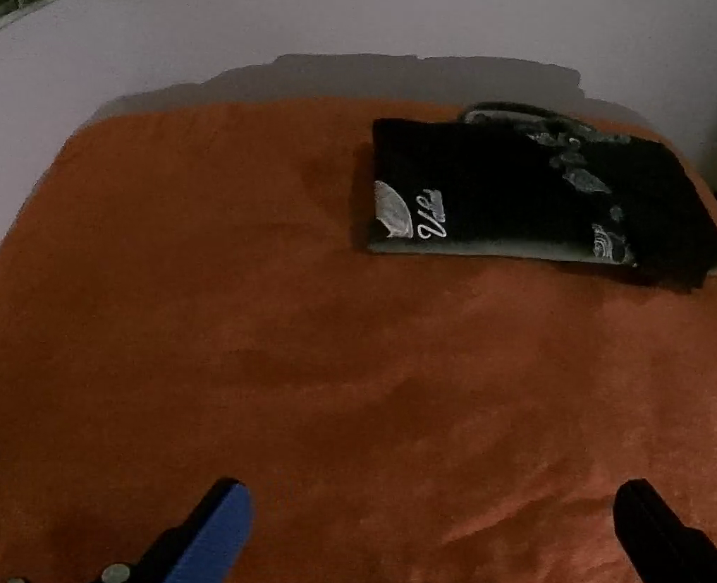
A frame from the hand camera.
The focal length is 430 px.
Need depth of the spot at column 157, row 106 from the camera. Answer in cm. 110.6
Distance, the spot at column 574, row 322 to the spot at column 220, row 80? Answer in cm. 106.1
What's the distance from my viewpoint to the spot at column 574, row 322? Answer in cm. 47.0
